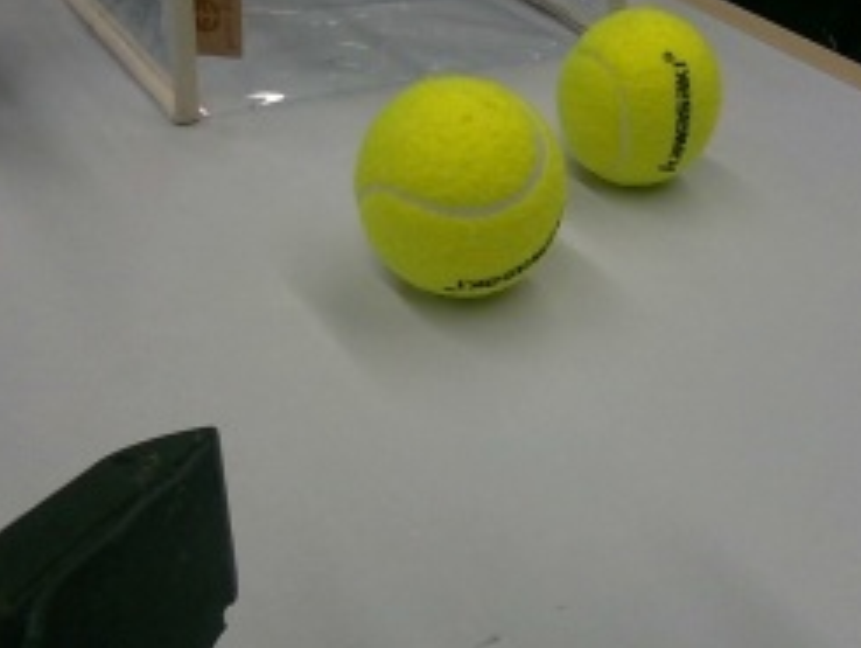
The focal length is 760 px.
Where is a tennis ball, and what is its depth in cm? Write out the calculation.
Pixel: (460, 169)
Edges: (460, 78), (460, 295)
Apparent size = 295 - 78 = 217 px
Physical size ≈ 6.2 cm
Distance from the camera = focal length × physical size / apparent size = 760 × 6.2 / 217 = 21.7 cm
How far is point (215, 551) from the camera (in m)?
0.080
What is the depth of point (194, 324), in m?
0.232
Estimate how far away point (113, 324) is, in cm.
22.8
